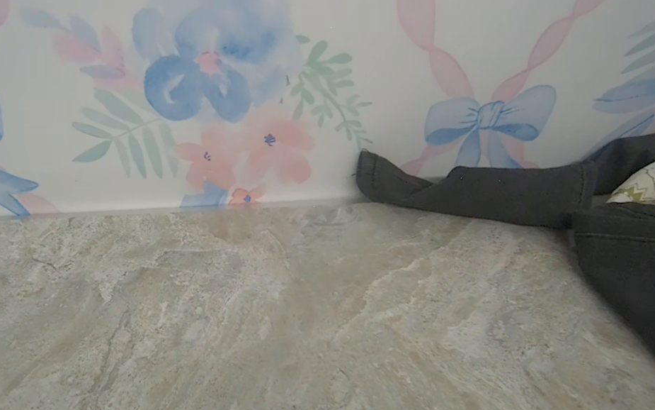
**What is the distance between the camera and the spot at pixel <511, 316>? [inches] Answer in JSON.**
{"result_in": 16.9}

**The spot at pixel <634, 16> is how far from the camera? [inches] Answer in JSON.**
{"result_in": 20.9}

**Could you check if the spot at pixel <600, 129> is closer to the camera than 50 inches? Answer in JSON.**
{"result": true}

